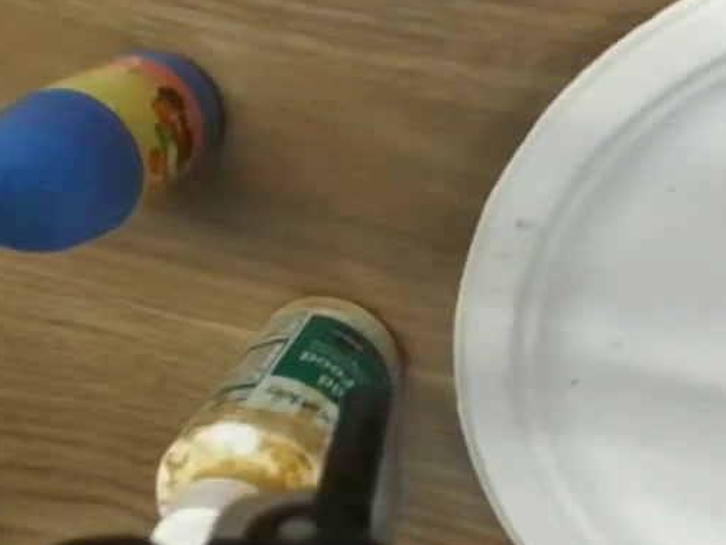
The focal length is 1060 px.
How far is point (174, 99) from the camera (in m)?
0.253
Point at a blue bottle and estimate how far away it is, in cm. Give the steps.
Pixel: (114, 130)
Endpoints: (9, 107), (78, 244)
Size in pixels = sqrt((78 - 9)^2 + (244 - 107)^2) = 153 px
Physical size: about 3.1 cm
Depth = focal length * physical size / size in pixels = 1060 * 3.1 / 153 = 21.5 cm
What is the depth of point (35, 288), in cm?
30.7
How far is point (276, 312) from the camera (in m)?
0.298
